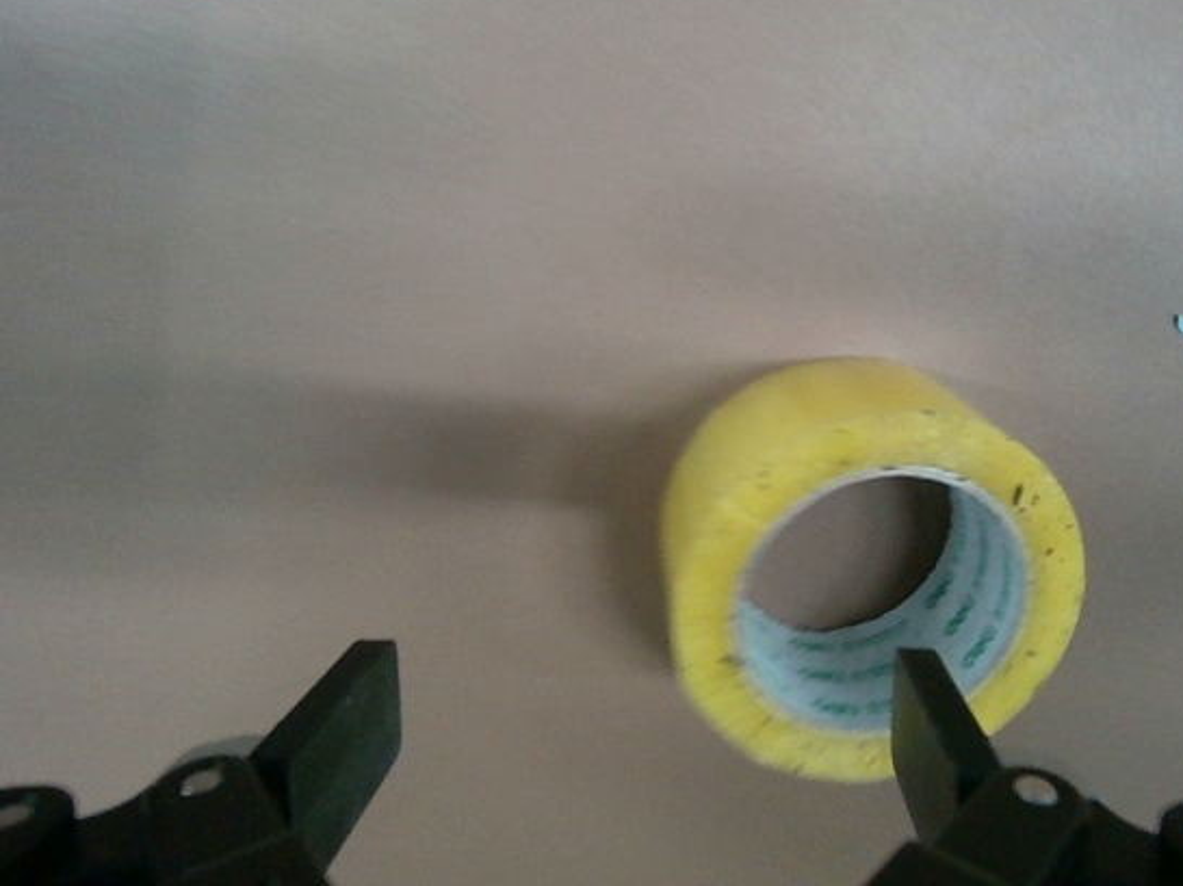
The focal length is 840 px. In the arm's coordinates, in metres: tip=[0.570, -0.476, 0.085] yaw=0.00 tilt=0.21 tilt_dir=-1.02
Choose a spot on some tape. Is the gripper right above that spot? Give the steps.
Tape: at (796, 696)
Going straight down, the gripper lands at: (631, 514)
Offset right in the picture: about 0.042 m
Offset up in the picture: about -0.042 m
Picture right, in the arm's axes = (cos(yaw), sin(yaw)) = (cos(0.00), sin(0.00)) = (1.000, 0.000)
Picture up, in the arm's axes = (-sin(yaw), cos(yaw)) = (0.000, 1.000)
Move = offset right * picture right + offset up * picture up = 0.042 * (1.000, 0.000) + (-0.042) * (0.000, 1.000) = (0.042, -0.042) m
Target = tip + move = (0.570, -0.476) + (0.042, -0.042) = (0.612, -0.518) m
Length of the move = sqrt(0.042^2 + (-0.042)^2) = 0.059 m
Lined up (within 0.02 m)? 0.059 >= 0.02, so no
